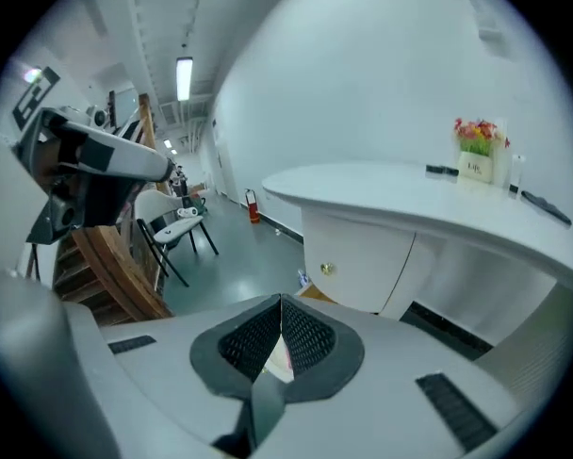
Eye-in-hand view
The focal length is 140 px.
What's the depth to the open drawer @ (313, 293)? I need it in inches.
About 18.0 inches
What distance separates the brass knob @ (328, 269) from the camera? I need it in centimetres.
About 27.6 centimetres
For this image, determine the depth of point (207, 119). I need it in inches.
About 106.1 inches
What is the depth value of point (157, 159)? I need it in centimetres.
About 8.2 centimetres
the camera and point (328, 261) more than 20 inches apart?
No
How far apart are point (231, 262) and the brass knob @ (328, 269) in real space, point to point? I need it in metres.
About 1.144 metres
